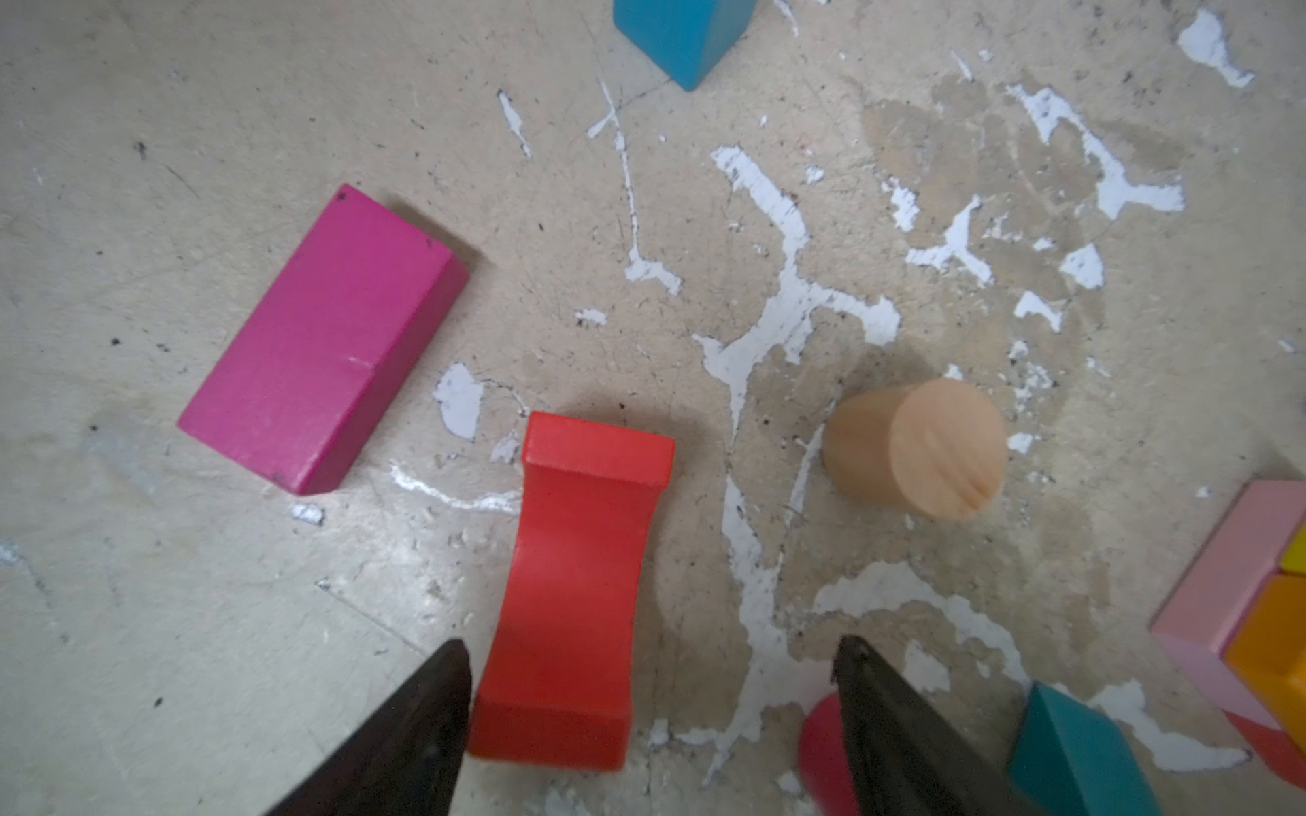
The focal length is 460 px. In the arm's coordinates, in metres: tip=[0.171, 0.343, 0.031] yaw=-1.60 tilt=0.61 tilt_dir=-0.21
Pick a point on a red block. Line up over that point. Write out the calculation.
Red block: pixel (575, 587)
Going straight down, the gripper lands at: (635, 630)
Error right in the image ≈ -0.014 m
Error up in the image ≈ 0.016 m
Image right, in the arm's axes = (cos(yaw), sin(yaw)) = (cos(-1.60), sin(-1.60)) = (-0.029, -1.000)
Image up, in the arm's axes = (-sin(yaw), cos(yaw)) = (1.000, -0.029)
Move = error right * image right + error up * image up = -0.014 * (-0.029, -1.000) + 0.016 * (1.000, -0.029) = (0.016, 0.014) m
New position = tip + move = (0.171, 0.343) + (0.016, 0.014) = (0.187, 0.357) m
Distance to move = sqrt(0.016^2 + 0.014^2) = 0.021 m
Lined up before moving (within 0.02 m)? 0.021 >= 0.02, so no
